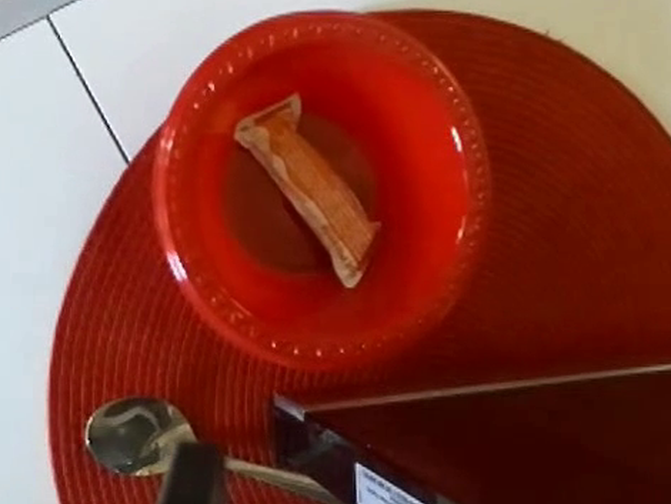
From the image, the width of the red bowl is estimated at 14.7 centimetres.
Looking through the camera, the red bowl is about 46.9 centimetres away.
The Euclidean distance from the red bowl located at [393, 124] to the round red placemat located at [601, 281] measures 14.9 centimetres.
